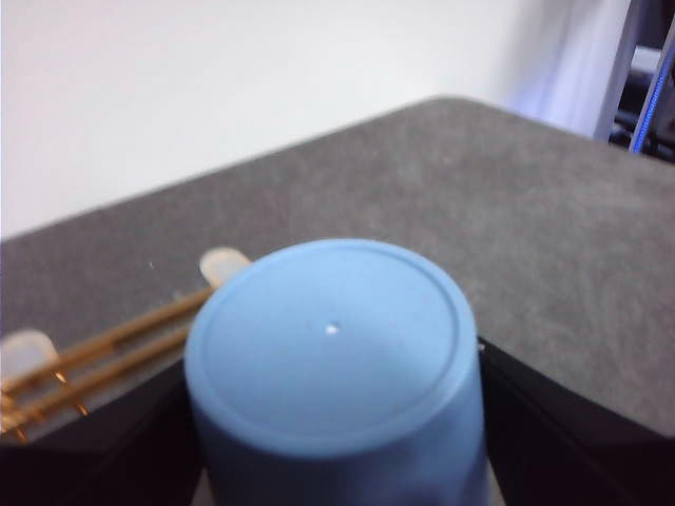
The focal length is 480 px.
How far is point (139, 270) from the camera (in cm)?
44.6
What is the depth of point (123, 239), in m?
0.49
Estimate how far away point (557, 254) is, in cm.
45.0
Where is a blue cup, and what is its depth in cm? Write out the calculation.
Pixel: (331, 358)
Opposite edges: (187, 375), (478, 370)
Size in pixels = √((478 - 187)² + (375 - 370)²) = 291 px
True size ≈ 5.1 cm
Depth = focal length × true size / size in pixels = 480 × 5.1 / 291 = 8.4 cm
